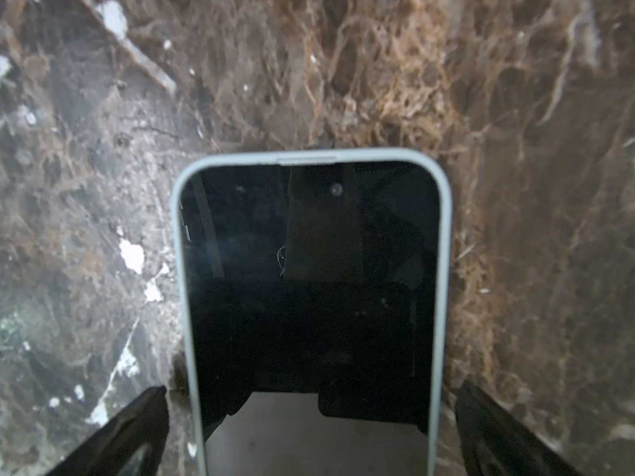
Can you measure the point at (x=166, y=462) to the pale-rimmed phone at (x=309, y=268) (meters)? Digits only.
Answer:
0.086
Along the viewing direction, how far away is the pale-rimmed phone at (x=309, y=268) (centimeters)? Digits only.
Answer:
8.9
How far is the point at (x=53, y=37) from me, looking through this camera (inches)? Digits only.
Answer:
3.2
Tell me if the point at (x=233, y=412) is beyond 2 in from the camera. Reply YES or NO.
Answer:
YES
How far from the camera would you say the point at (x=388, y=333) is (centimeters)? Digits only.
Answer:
9.4
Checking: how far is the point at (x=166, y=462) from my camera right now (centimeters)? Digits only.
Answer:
10.5
